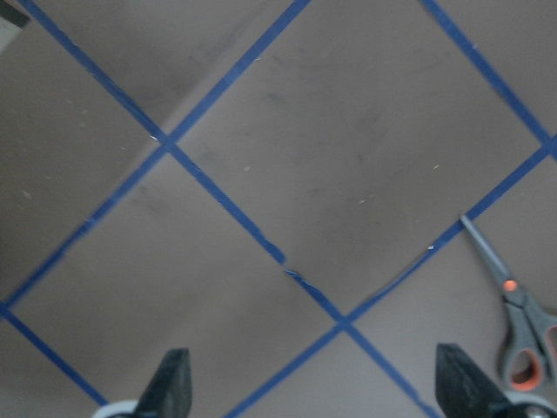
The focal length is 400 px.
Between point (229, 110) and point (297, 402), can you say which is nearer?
point (229, 110)

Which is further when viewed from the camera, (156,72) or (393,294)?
(393,294)

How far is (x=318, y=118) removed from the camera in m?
0.35

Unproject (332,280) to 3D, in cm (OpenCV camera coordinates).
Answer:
(4.9, 6.6, 38.0)

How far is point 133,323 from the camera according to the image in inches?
15.59

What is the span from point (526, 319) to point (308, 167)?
0.24m

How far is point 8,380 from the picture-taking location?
0.41 meters

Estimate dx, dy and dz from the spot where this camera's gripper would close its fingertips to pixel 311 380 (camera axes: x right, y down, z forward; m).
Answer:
(0.019, 0.111, 0.239)

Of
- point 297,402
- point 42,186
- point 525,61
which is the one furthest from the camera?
point 297,402

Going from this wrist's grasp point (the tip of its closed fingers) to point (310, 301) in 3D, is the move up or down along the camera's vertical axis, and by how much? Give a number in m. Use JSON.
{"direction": "down", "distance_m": 0.029}

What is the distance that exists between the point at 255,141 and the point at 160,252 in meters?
0.14

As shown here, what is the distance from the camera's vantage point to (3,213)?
0.38 metres

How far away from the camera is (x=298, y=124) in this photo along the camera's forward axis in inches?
13.98

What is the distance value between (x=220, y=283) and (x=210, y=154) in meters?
0.12

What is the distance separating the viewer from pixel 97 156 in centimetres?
36.8

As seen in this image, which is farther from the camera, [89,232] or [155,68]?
[89,232]

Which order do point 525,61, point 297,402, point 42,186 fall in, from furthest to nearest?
point 297,402 → point 42,186 → point 525,61

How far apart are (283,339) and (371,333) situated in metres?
0.09

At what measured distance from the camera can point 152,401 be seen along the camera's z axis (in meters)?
0.11

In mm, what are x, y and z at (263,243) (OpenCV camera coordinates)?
(-15, 31, 376)

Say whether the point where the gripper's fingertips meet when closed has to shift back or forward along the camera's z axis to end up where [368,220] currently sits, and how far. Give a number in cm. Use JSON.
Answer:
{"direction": "forward", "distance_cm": 20.7}

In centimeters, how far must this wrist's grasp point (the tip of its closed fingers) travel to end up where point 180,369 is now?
5.3

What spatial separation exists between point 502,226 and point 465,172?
0.201 feet

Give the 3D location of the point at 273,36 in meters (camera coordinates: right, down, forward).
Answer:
(-0.005, -0.148, 0.343)

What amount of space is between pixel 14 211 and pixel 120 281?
11.9 centimetres

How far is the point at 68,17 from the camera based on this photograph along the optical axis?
34.7 centimetres

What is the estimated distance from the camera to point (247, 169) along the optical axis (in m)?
0.36
